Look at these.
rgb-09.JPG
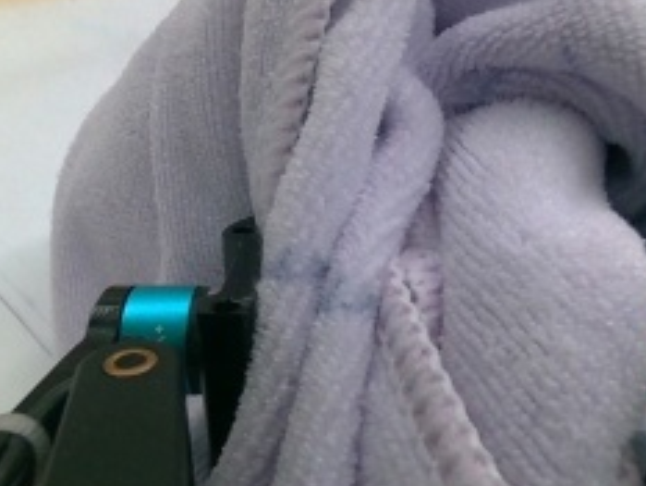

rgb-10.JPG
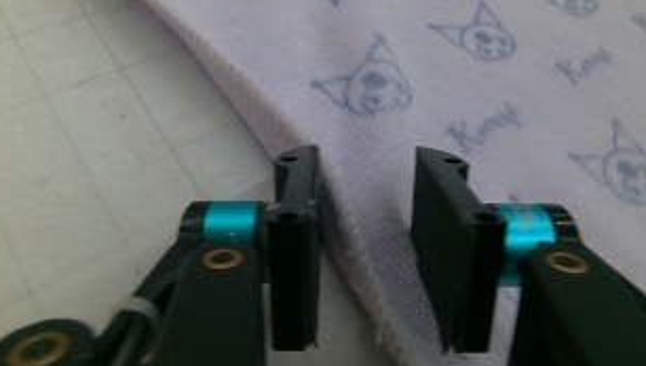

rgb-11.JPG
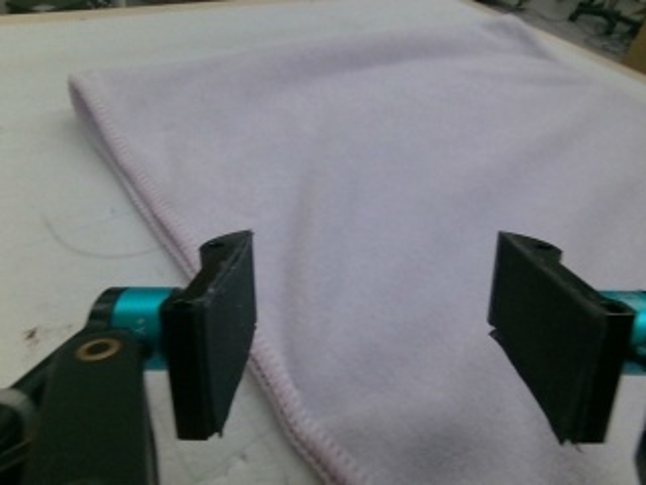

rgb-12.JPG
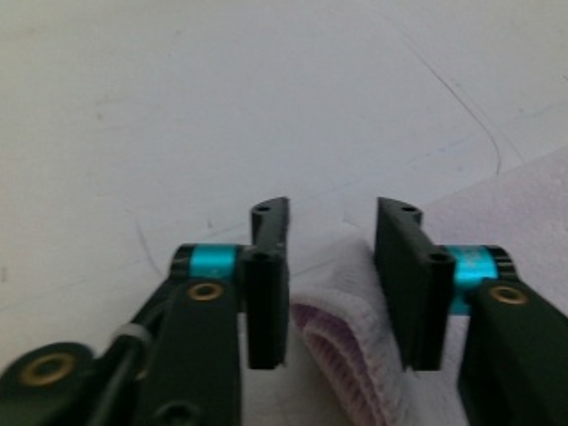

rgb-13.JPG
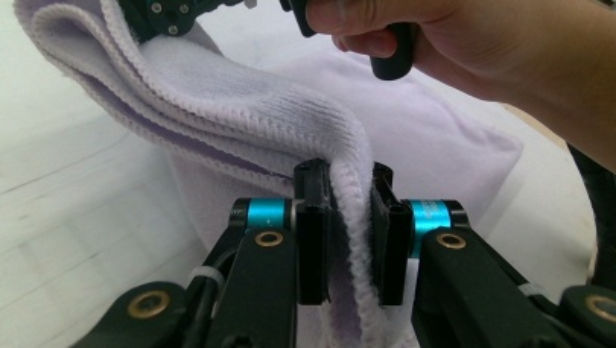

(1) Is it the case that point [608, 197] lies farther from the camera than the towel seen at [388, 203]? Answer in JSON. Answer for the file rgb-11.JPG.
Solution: {"result": true}
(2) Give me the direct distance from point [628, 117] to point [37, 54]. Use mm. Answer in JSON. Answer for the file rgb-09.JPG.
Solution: {"result_mm": 275}
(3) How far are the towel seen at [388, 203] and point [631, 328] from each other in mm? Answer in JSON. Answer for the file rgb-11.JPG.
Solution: {"result_mm": 143}
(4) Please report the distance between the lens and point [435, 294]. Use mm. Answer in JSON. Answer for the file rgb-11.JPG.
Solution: {"result_mm": 168}
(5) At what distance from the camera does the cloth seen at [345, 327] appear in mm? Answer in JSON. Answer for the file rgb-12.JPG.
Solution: {"result_mm": 86}
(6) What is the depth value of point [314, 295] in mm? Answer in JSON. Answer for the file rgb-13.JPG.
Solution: {"result_mm": 78}
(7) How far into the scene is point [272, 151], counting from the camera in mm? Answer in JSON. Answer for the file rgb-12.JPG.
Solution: {"result_mm": 151}
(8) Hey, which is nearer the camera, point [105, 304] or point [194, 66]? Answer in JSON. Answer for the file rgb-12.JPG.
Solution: {"result": "point [105, 304]"}
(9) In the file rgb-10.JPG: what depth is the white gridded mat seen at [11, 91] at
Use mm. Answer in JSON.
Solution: {"result_mm": 115}
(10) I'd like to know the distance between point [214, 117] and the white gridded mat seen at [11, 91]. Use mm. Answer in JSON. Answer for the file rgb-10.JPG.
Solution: {"result_mm": 51}
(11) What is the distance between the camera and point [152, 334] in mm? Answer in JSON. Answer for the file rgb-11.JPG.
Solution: {"result_mm": 77}
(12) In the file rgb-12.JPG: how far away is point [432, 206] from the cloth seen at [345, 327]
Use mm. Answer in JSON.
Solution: {"result_mm": 72}
